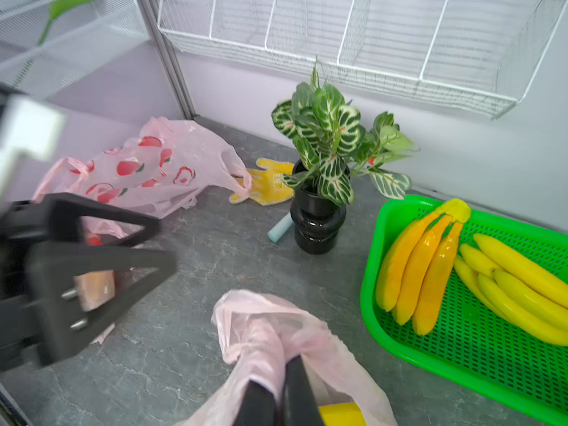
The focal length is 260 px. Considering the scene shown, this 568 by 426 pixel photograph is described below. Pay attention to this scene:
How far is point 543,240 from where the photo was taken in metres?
0.43

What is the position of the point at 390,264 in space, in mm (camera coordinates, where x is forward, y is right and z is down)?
(455, 186, 84)

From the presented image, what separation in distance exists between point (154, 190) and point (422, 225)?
54.7 centimetres

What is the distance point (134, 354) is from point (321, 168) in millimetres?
432

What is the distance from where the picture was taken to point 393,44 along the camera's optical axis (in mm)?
443

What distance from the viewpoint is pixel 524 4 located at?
13.34 inches

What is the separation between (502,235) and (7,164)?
614 mm

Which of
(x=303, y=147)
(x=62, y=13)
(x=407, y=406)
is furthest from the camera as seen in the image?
(x=62, y=13)

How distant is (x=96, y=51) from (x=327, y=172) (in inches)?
17.45

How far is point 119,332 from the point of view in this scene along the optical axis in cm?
45.7

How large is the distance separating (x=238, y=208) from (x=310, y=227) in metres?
0.21

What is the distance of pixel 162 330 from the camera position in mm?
456

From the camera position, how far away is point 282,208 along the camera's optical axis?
0.60 m

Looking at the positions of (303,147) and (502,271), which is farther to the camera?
(502,271)

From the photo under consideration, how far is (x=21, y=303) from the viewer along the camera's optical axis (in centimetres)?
12.9

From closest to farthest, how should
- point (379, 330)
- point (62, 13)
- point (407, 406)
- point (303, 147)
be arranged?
point (303, 147)
point (379, 330)
point (407, 406)
point (62, 13)

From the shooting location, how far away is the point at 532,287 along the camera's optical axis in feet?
1.31

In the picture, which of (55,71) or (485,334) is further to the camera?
(485,334)

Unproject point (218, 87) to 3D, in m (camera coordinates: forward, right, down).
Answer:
(0.708, -0.186, -0.331)

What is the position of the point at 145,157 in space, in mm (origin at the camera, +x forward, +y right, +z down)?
(655, -366, -137)

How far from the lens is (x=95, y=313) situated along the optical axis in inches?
6.09

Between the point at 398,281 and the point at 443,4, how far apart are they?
399 millimetres
